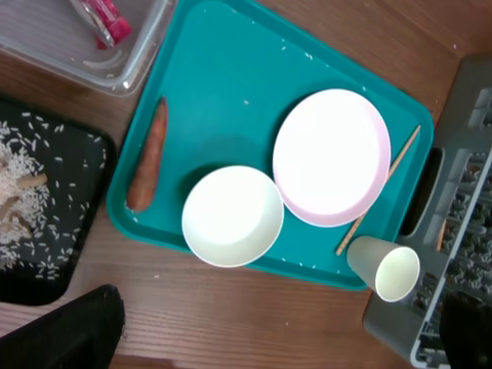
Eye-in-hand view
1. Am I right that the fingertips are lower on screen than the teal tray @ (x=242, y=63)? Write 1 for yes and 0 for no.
1
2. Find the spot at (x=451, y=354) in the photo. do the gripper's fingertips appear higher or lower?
higher
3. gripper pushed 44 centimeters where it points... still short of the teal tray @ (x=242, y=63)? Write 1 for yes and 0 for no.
0
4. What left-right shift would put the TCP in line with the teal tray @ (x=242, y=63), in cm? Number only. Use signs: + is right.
-4.9
